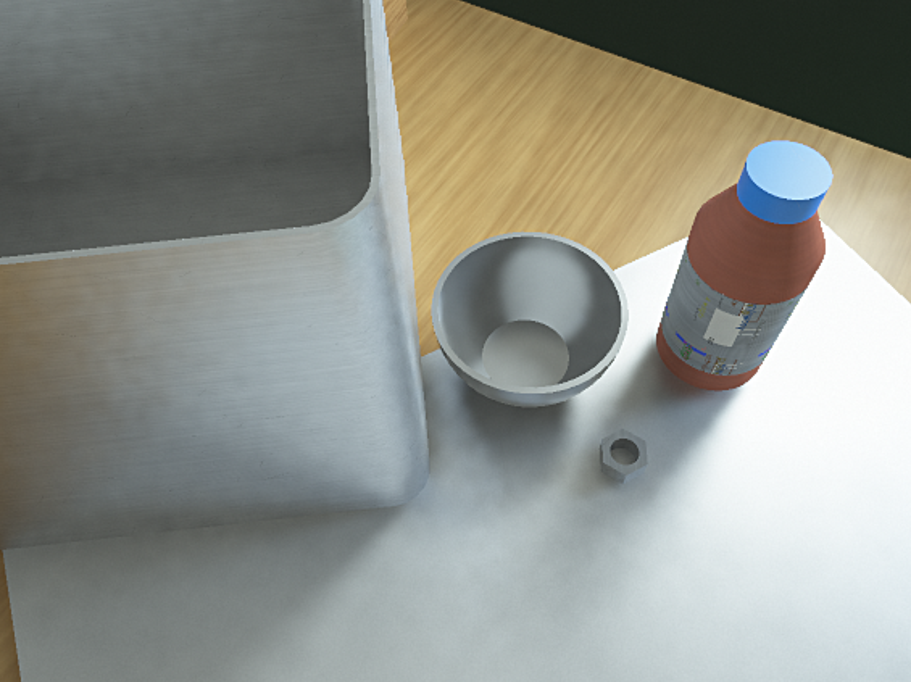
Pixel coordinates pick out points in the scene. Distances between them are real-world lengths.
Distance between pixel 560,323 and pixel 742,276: 0.104 m
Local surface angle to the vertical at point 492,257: 11°
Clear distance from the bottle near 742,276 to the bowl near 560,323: 0.022 m
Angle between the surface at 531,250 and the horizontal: 79°
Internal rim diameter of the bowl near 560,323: 0.081 m
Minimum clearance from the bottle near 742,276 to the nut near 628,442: 0.043 m
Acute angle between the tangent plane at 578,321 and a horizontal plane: 55°
